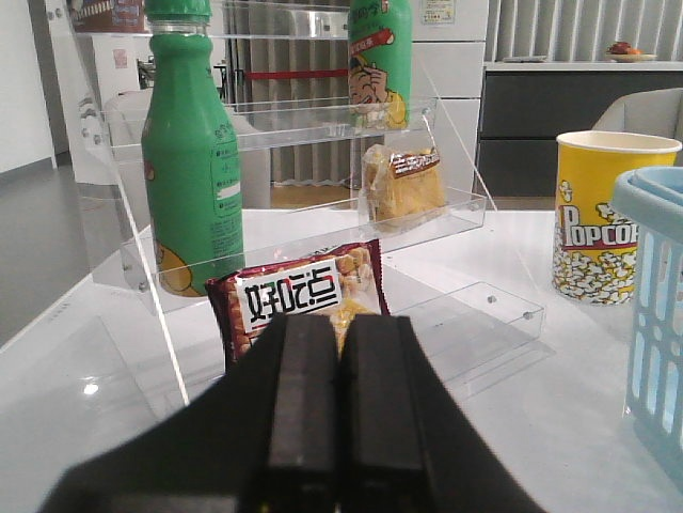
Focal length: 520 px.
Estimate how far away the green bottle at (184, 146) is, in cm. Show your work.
Real size ≈ 6.3 cm
Edges: (142, 151), (235, 141)
Size in the image = √((235 - 142)² + (151 - 141)²) = 94 px
Depth = focal length · real size / size in the image = 520 · 6.3 / 94 = 34.9 cm
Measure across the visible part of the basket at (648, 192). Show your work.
Real size ≈ 18.6 cm
Edges: (647, 168), (647, 430)
Size in the image = 430 - 168 = 262 px
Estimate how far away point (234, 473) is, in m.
0.064
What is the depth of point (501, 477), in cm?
7.0
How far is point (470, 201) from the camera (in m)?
0.540
